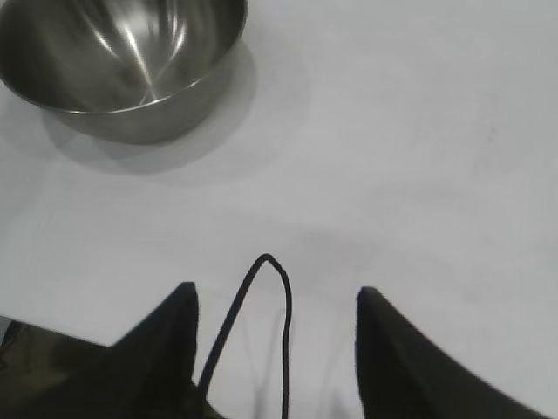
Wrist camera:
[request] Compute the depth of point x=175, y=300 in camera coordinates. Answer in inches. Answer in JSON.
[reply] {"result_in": 4.2}
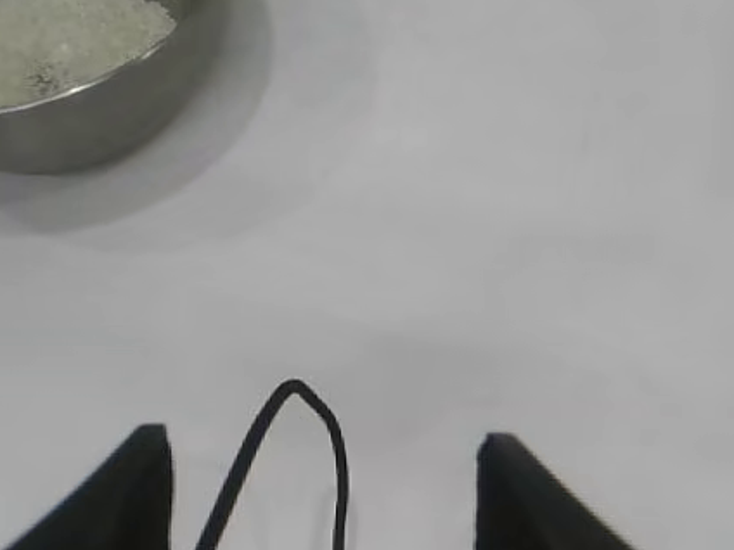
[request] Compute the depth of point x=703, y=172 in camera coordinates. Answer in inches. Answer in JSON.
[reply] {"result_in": 15.0}
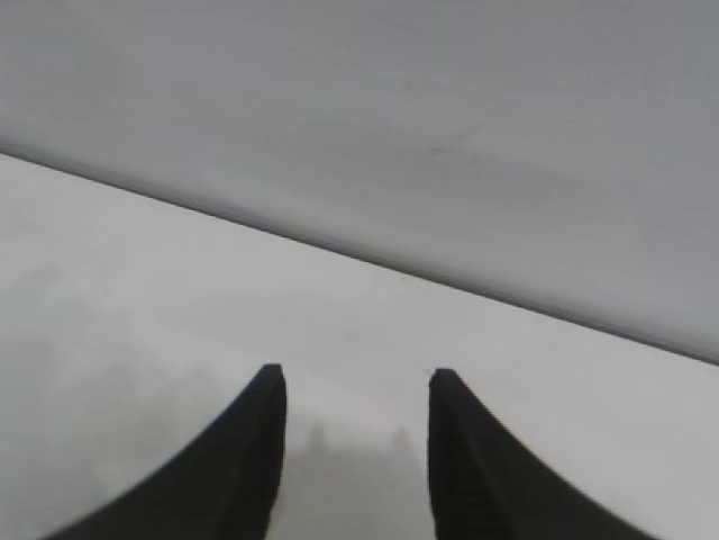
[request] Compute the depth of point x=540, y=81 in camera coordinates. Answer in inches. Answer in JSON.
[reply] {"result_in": 9.4}
